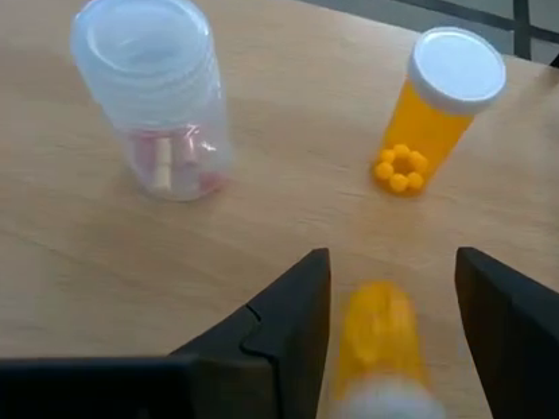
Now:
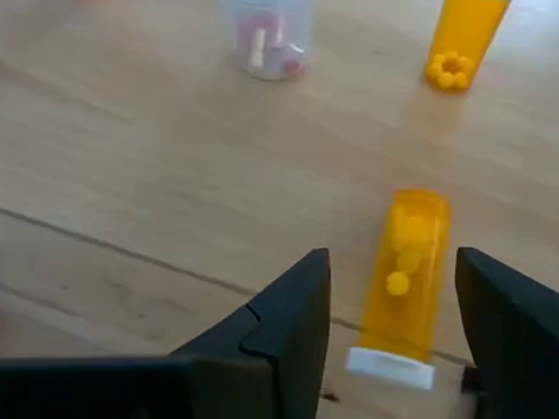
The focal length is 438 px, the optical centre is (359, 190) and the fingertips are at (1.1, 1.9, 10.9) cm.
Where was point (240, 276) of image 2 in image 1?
out of view
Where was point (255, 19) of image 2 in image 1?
[156, 135]
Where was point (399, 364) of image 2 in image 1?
out of view
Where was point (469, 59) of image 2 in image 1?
[423, 158]
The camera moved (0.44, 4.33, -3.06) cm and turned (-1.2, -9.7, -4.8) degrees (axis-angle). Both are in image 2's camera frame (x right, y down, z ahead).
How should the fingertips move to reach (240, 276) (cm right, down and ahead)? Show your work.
Match in image 1: out of view, so can't triangulate
Depth by eye ≈ 15.4 cm
Right of the camera = (x - centre x) · depth / focal length = (240 - 359) · 15.4 / 438 = -4.2 cm
Down from the camera = (y - centre y) · depth / focal length = (276 - 190) · 15.4 / 438 = 3.0 cm
Offset = (right, down, depth) - fingertips = (-4.2, 3.0, 15.4) - (1.1, 1.9, 10.9) = (-5.3, 1.1, 4.5) cm
Would closing now pinch that exact spot? no
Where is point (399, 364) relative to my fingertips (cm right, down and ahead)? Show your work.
Match in image 1: out of view, so can't triangulate
Depth by eye ≈ 12.6 cm
Right of the camera = (x - centre x) · depth / focal length = (399 - 359) · 12.6 / 438 = 1.2 cm
Down from the camera = (y - centre y) · depth / focal length = (364 - 190) · 12.6 / 438 = 5.0 cm
Offset = (right, down, depth) - fingertips = (1.2, 5.0, 12.6) - (1.1, 1.9, 10.9) = (0.1, 3.1, 1.7) cm
Would closing now pinch that exact spot? no
